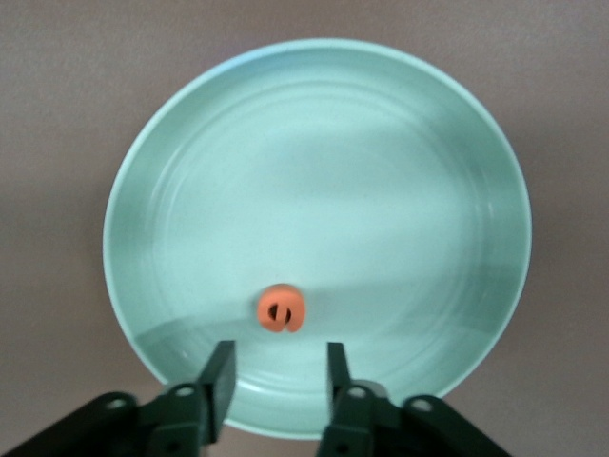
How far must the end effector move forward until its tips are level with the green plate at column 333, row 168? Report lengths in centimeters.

2.4 cm

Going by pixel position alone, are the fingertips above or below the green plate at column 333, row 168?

below

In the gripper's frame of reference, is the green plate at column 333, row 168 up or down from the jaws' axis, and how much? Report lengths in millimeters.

87 mm up

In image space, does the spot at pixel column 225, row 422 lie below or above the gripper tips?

below

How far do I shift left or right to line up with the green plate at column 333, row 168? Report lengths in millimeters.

24 mm to the right

